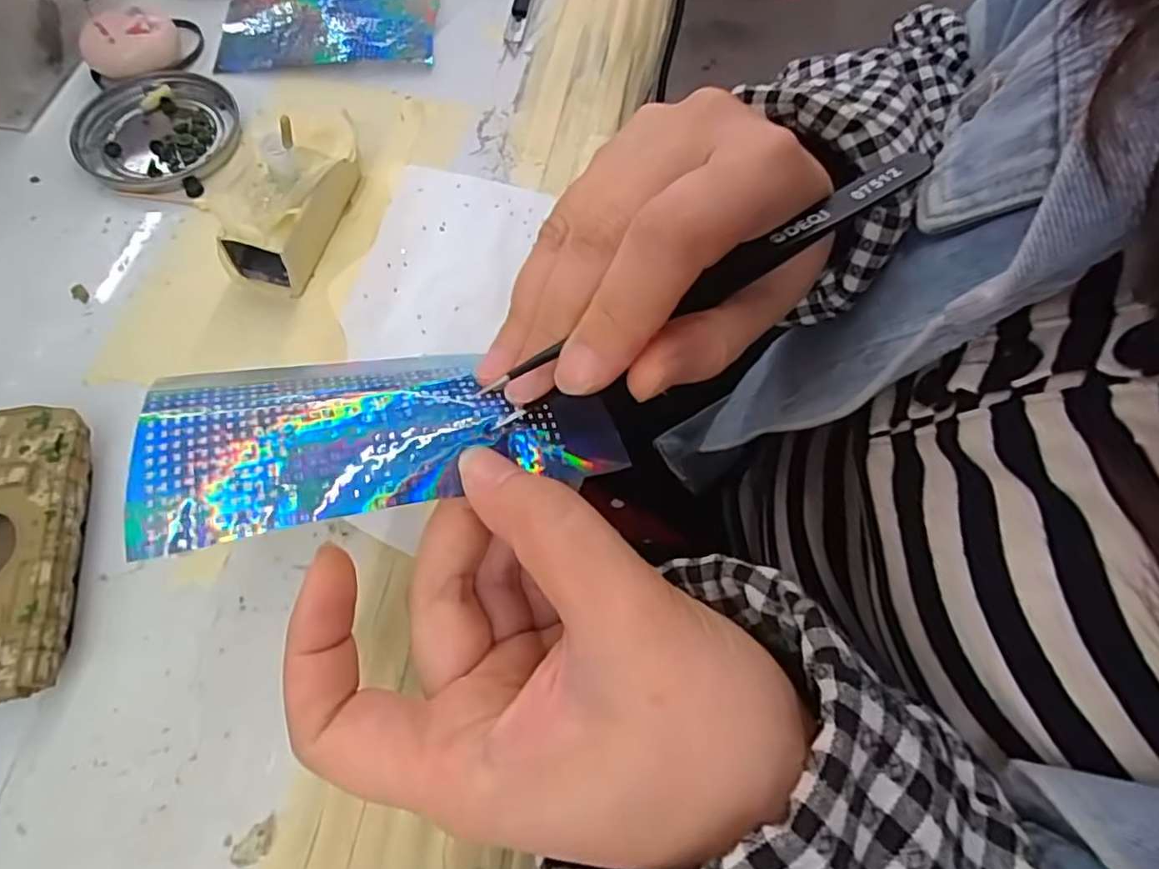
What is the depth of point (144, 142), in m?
0.321
